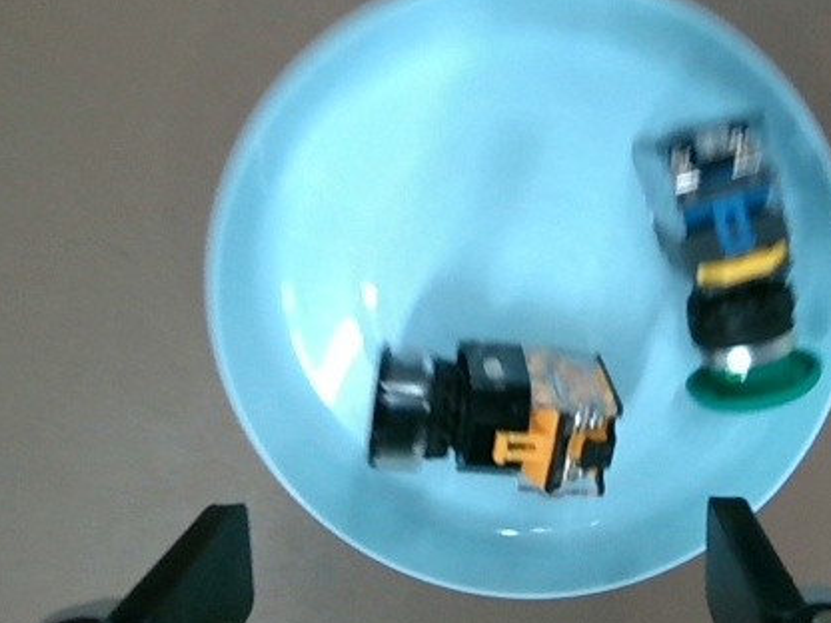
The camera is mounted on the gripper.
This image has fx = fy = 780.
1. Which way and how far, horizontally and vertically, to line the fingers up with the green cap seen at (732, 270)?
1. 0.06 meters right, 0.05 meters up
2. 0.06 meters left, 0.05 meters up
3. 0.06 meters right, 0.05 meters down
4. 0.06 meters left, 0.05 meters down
1.
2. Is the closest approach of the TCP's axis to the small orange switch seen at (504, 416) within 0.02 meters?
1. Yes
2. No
1.
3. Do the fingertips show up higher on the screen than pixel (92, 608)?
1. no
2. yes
2.
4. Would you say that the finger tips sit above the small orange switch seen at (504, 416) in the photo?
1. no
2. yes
1.
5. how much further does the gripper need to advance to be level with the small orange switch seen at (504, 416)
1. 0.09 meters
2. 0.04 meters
2.
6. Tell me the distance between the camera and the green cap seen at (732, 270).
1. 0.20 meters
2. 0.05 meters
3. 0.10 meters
1.
